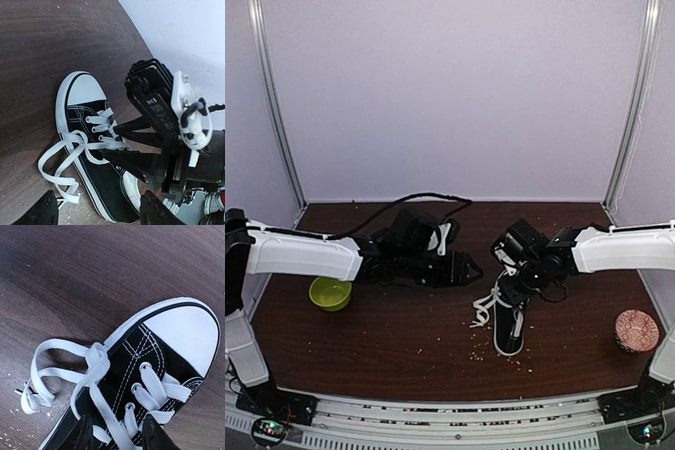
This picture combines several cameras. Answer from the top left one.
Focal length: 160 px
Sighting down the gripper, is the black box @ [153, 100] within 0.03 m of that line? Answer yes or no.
no

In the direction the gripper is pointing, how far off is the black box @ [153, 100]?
0.025 m

